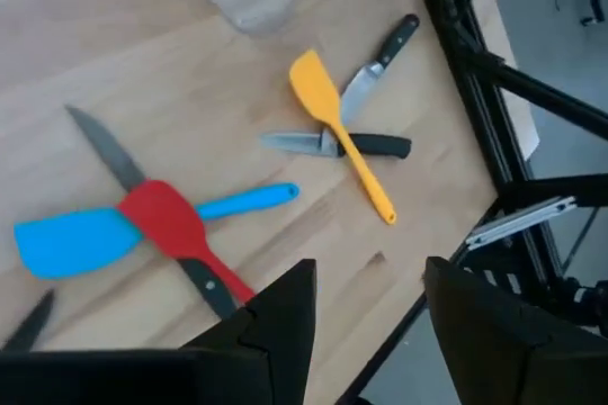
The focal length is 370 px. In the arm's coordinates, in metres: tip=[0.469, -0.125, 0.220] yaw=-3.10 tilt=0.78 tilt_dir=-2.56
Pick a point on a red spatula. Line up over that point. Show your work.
Red spatula: pixel (154, 206)
Where the gripper would land: (167, 237)
Gap right in the picture: about -0.009 m
Gap up in the picture: about 0.022 m
Picture right, in the arm's axes = (cos(yaw), sin(yaw)) = (cos(-3.10), sin(-3.10)) = (-0.999, -0.042)
Picture up, in the arm's axes = (-sin(yaw), cos(yaw)) = (0.042, -0.999)
Move = gap right * picture right + gap up * picture up = -0.009 * (-0.999, -0.042) + 0.022 * (0.042, -0.999) = (0.010, -0.022) m
Goal = tip + move = (0.469, -0.125) + (0.010, -0.022) = (0.479, -0.147) m
Length of the move = sqrt(0.010^2 + (-0.022)^2) = 0.024 m
Lined up before the move (within 0.02 m)? 0.024 >= 0.02, so no
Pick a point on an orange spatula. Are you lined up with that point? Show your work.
Orange spatula: pixel (316, 93)
Where the gripper would land: (167, 237)
Gap right in the picture: about 0.127 m
Gap up in the picture: about 0.129 m
Picture right, in the arm's axes = (cos(yaw), sin(yaw)) = (cos(-3.10), sin(-3.10)) = (-0.999, -0.042)
Picture up, in the arm's axes = (-sin(yaw), cos(yaw)) = (0.042, -0.999)
Move = gap right * picture right + gap up * picture up = 0.127 * (-0.999, -0.042) + 0.129 * (0.042, -0.999) = (-0.121, -0.134) m
Goal = tip + move = (0.469, -0.125) + (-0.121, -0.134) = (0.348, -0.259) m
Length of the move = sqrt((-0.121)^2 + (-0.134)^2) = 0.181 m
Lined up (within 0.02 m)? 0.181 >= 0.02, so no
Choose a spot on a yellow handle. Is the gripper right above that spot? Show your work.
Yellow handle: pixel (380, 198)
Where the gripper would land: (167, 237)
Gap right in the picture: about 0.219 m
Gap up in the picture: about 0.033 m
Picture right, in the arm's axes = (cos(yaw), sin(yaw)) = (cos(-3.10), sin(-3.10)) = (-0.999, -0.042)
Picture up, in the arm's axes = (-sin(yaw), cos(yaw)) = (0.042, -0.999)
Move = gap right * picture right + gap up * picture up = 0.219 * (-0.999, -0.042) + 0.033 * (0.042, -0.999) = (-0.217, -0.042) m
Goal = tip + move = (0.469, -0.125) + (-0.217, -0.042) = (0.252, -0.167) m
Length of the move = sqrt((-0.217)^2 + (-0.042)^2) = 0.221 m
Lined up (within 0.02 m)? 0.221 >= 0.02, so no
